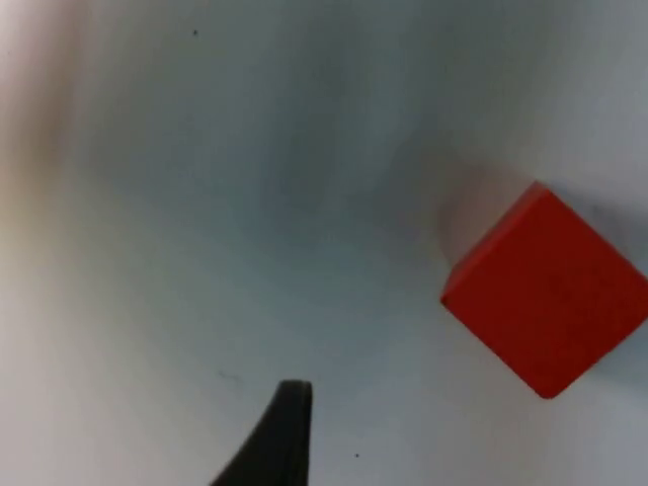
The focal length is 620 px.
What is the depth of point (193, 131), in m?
0.279
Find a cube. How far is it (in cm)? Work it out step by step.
Location: (546, 290)
Endpoints: (494, 352), (602, 237)
Size in pixels = √((602 − 494)² + (352 − 237)²) = 158 px
Real size ≈ 5.0 cm
Distance = focal length × real size ÷ size in pixels = 620 × 5.0 ÷ 158 = 19.6 cm
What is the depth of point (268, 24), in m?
0.261
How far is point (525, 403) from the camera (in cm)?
25.9
